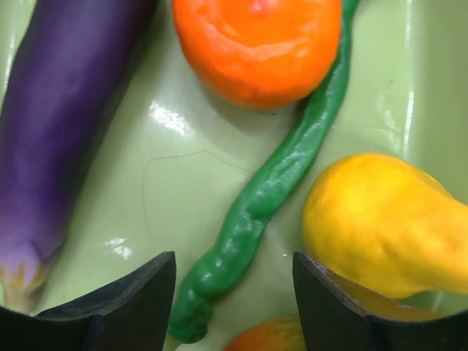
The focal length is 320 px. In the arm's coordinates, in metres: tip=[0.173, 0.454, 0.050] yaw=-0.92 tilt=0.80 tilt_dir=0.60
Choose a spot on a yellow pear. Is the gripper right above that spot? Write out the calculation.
Yellow pear: pixel (398, 227)
Where the gripper would land: (231, 252)
Gap right in the image: about 0.060 m
Gap up in the image: about 0.016 m
Image right, in the arm's axes = (cos(yaw), sin(yaw)) = (cos(-0.92), sin(-0.92)) = (0.606, -0.796)
Image up, in the arm's axes = (-sin(yaw), cos(yaw)) = (0.796, 0.606)
Move = gap right * image right + gap up * image up = 0.060 * (0.606, -0.796) + 0.016 * (0.796, 0.606) = (0.049, -0.038) m
New position = tip + move = (0.173, 0.454) + (0.049, -0.038) = (0.222, 0.416) m
Length of the move = sqrt(0.049^2 + (-0.038)^2) = 0.062 m
Lined up (within 0.02 m)? 0.062 >= 0.02, so no
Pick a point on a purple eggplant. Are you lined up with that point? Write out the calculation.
Purple eggplant: pixel (62, 131)
Where the gripper would land: (231, 252)
Gap right in the image: about -0.078 m
Gap up in the image: about 0.057 m
Image right, in the arm's axes = (cos(yaw), sin(yaw)) = (cos(-0.92), sin(-0.92)) = (0.606, -0.796)
Image up, in the arm's axes = (-sin(yaw), cos(yaw)) = (0.796, 0.606)
Move = gap right * image right + gap up * image up = -0.078 * (0.606, -0.796) + 0.057 * (0.796, 0.606) = (-0.002, 0.097) m
New position = tip + move = (0.173, 0.454) + (-0.002, 0.097) = (0.171, 0.551) m
Length of the move = sqrt((-0.002)^2 + 0.097^2) = 0.097 m
Lined up (within 0.02 m)? 0.097 >= 0.02, so no
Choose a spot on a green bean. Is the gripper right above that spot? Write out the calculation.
Green bean: pixel (266, 191)
Where the gripper would land: (231, 252)
Gap right in the image: about 0.017 m
Gap up in the image: about 0.031 m
Image right, in the arm's axes = (cos(yaw), sin(yaw)) = (cos(-0.92), sin(-0.92)) = (0.606, -0.796)
Image up, in the arm's axes = (-sin(yaw), cos(yaw)) = (0.796, 0.606)
Move = gap right * image right + gap up * image up = 0.017 * (0.606, -0.796) + 0.031 * (0.796, 0.606) = (0.035, 0.005) m
New position = tip + move = (0.173, 0.454) + (0.035, 0.005) = (0.208, 0.459) m
Length of the move = sqrt(0.035^2 + 0.005^2) = 0.035 m
Lined up (within 0.02 m)? 0.035 >= 0.02, so no
